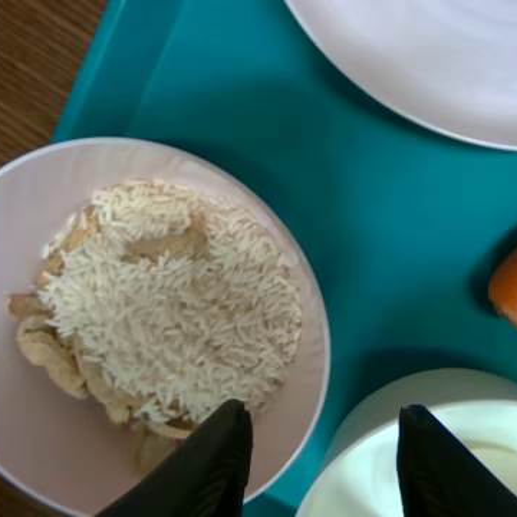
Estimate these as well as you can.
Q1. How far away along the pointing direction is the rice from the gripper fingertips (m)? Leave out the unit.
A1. 0.060

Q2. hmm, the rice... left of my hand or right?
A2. left

